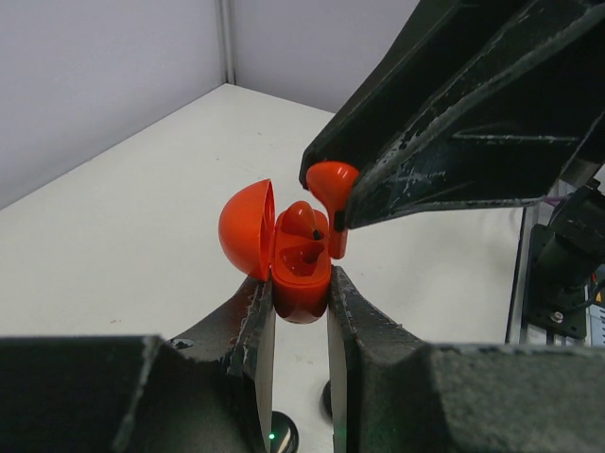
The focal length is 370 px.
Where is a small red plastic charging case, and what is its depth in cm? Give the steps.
Position in the image: (290, 249)
Endpoints: (219, 225), (344, 247)
Apparent size = sqrt((344 - 219)^2 + (247 - 225)^2) = 127 px
Actual size: about 4.2 cm
Depth = focal length * actual size / apparent size = 370 * 4.2 / 127 = 12.2 cm
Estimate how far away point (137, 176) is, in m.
0.621
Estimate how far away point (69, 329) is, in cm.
41.3
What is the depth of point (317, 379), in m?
0.388
